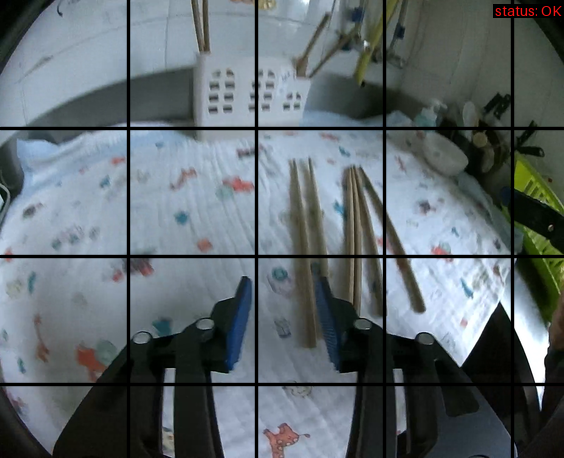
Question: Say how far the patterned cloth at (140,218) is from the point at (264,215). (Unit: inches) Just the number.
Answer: 5.1

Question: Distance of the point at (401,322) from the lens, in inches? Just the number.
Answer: 6.3

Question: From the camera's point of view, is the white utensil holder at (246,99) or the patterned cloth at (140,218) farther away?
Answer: white utensil holder

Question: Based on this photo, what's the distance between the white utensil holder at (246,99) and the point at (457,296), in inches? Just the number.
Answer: 15.1

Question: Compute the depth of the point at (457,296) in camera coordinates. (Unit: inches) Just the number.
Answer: 7.2

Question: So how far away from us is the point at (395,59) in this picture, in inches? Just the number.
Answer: 14.4

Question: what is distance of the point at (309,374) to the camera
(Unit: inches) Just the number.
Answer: 4.9

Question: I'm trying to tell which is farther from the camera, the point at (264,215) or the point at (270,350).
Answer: point at (264,215)

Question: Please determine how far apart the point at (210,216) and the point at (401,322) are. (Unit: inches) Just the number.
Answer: 8.1

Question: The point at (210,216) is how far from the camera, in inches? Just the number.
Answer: 8.1

